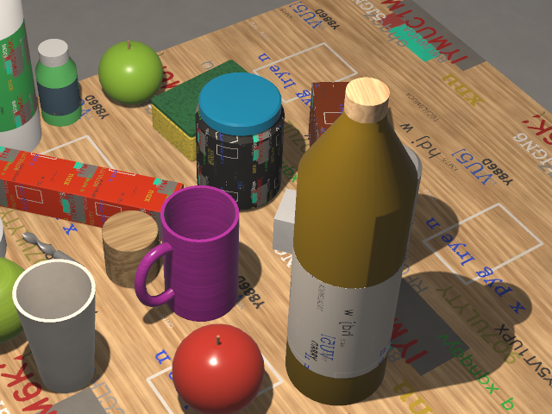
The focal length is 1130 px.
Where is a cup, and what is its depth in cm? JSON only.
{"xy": [64, 336], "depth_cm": 89.5}
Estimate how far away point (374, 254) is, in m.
0.83
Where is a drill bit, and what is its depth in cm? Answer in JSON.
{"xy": [47, 247], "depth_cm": 106.7}
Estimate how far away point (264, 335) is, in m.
1.01
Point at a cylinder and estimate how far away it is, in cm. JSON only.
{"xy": [128, 246], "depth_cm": 101.1}
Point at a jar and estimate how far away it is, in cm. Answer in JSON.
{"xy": [241, 138], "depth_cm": 104.7}
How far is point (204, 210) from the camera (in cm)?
100.9
